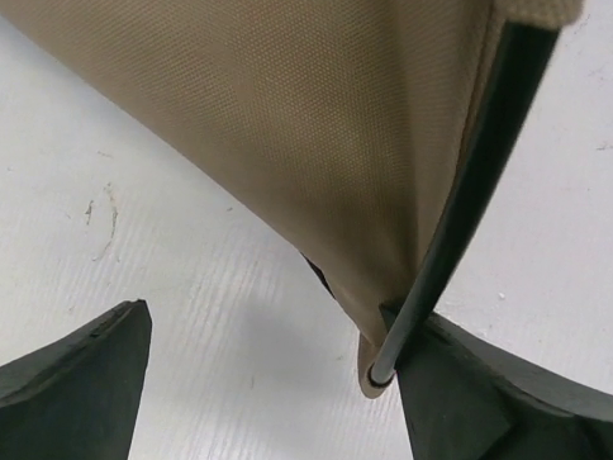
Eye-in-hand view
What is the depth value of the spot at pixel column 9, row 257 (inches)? 11.3 inches
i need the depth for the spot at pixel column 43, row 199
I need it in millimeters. 294 millimeters
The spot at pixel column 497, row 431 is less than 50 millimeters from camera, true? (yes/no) no
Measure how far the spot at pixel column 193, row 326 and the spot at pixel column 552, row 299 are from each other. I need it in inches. 8.2 inches
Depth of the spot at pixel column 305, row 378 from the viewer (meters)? 0.279 meters
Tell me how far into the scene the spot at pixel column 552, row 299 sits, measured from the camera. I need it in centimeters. 28.9 centimeters
